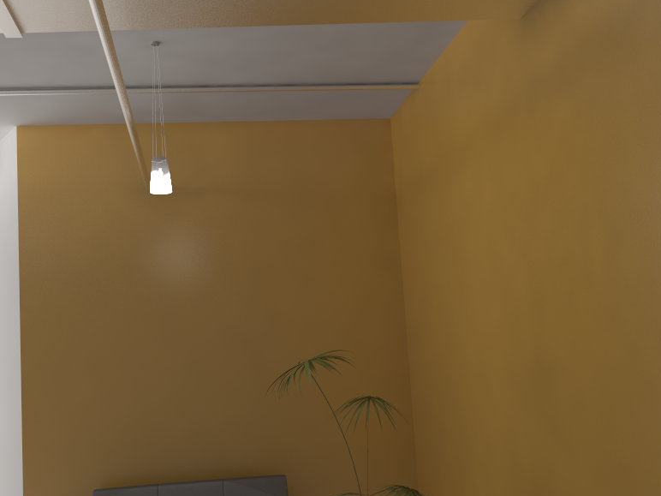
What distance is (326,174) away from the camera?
8.36 m

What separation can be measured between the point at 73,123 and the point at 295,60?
2.73 metres

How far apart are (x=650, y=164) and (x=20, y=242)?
20.1ft

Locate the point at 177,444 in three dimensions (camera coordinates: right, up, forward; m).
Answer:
(-1.57, -2.01, 7.67)

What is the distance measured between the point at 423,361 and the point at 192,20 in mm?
4315

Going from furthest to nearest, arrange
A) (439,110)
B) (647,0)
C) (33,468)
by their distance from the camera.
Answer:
(33,468), (439,110), (647,0)

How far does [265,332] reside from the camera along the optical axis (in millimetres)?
7991

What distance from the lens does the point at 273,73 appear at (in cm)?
696

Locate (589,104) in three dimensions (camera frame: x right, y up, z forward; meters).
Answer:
(1.46, 0.81, 4.40)

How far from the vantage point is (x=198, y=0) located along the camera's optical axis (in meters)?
4.47

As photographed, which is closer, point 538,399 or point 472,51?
point 538,399

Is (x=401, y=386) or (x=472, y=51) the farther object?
(x=401, y=386)

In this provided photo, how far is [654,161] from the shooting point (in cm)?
382

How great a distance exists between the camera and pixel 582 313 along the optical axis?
14.9 feet

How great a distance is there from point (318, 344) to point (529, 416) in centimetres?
315

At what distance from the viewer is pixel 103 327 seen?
7.71 metres

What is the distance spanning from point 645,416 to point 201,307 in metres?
4.95

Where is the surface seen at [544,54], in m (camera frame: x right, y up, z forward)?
(1.35, 1.22, 4.91)

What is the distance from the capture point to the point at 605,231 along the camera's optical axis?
14.0ft

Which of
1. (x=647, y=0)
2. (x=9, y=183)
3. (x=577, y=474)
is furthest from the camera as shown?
(x=9, y=183)

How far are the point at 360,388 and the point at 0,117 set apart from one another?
465 centimetres

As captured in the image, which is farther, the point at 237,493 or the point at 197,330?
the point at 197,330

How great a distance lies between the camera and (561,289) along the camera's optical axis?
15.7ft
